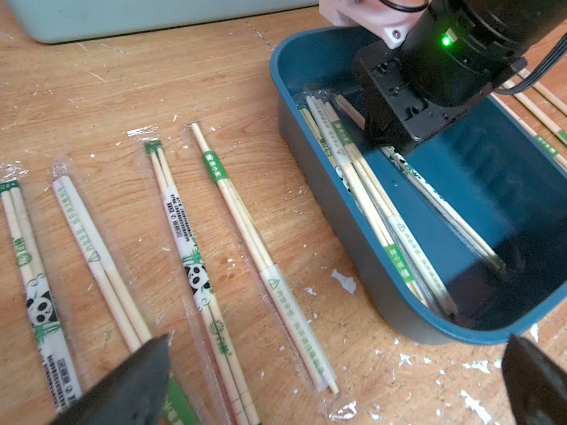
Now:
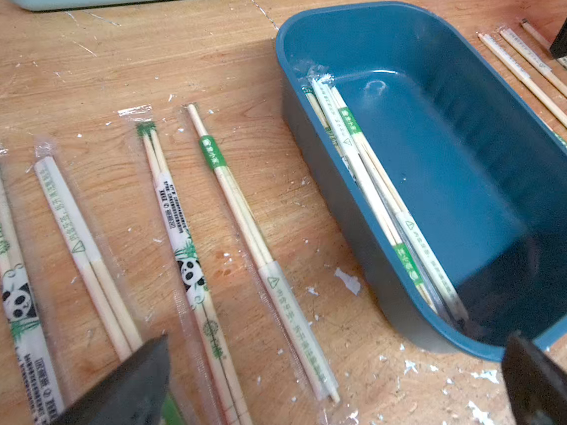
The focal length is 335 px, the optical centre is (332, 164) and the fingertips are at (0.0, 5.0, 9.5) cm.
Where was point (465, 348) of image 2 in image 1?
[457, 338]
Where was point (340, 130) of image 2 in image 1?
[334, 142]
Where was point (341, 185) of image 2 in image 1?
[335, 193]
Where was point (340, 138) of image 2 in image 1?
[334, 149]
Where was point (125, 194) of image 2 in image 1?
[135, 208]
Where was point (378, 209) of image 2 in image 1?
[371, 213]
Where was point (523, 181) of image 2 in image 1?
[508, 182]
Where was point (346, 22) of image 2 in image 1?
[336, 41]
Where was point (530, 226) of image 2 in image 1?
[516, 224]
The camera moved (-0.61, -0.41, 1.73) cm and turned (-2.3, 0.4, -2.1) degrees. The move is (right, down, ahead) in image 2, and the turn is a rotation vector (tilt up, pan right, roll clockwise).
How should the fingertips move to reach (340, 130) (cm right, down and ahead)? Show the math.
Same point in image 1: (334, 142)
Lens distortion: small
Corrected for the turn = (334, 142) rotated by (2.3, -0.4, 2.1) degrees = (333, 129)
Shift in x = 333 − 340 = -7 px, too small to triangulate
Depth ≈ 26.6 cm
Right of the camera ≈ 0.7 cm
Down from the camera ≈ -2.5 cm
From the fingertips = (right, down, depth) − fingertips = (0.7, -2.5, 26.6) − (0.0, 5.0, 9.5) = (0.7, -7.5, 17.1) cm
Between the fingers? no
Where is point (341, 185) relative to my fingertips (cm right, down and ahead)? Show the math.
Same point in image 1: (335, 193)
Lens distortion: small
Corrected for the turn = (335, 193) rotated by (2.3, -0.4, 2.1) degrees = (332, 180)
Shift in x = 332 − 341 = -9 px, too small to triangulate
Depth ≈ 18.5 cm
Right of the camera = (x − centre x) × depth / focal length = (341 − 332) × 18.5 / 335 = 0.5 cm
Down from the camera = (y − centre y) × depth / focal length = (185 − 164) × 18.5 / 335 = 1.2 cm
From the fingertips = (right, down, depth) − fingertips = (0.5, 1.2, 18.5) − (0.0, 5.0, 9.5) = (0.5, -3.8, 9.0) cm
Between the fingers? no
